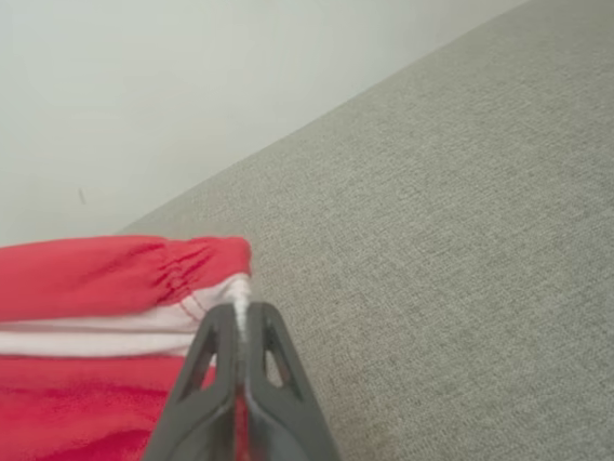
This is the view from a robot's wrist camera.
Under 50 inches from the camera, pixel (352, 82)? True or false? true
How far into the scene is pixel (2, 198), counting from the camera (inches)? about 22.6 inches
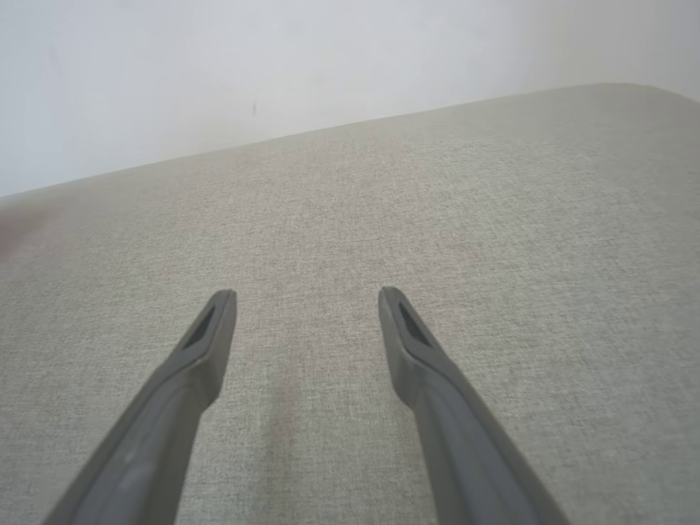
Under 5 inches from the camera, pixel (416, 360)? True or false? true
How far into the scene is pixel (331, 215), counting from the camera (inches)? about 9.8 inches
